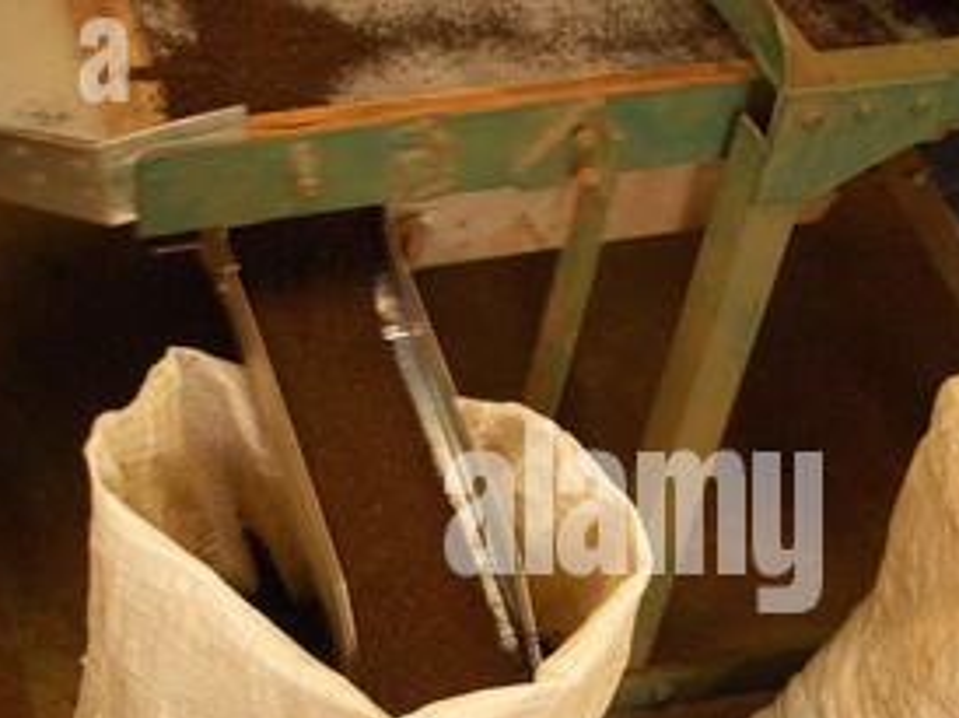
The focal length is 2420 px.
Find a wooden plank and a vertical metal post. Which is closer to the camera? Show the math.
Wooden plank: at (498, 99), depth ~ 216.7 cm
Vertical metal post: at (715, 348), depth ~ 240.9 cm
Comparison: 216.7 < 240.9
Answer: wooden plank
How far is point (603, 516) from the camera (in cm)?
207.6
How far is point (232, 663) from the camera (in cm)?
189.7
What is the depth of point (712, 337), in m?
2.400
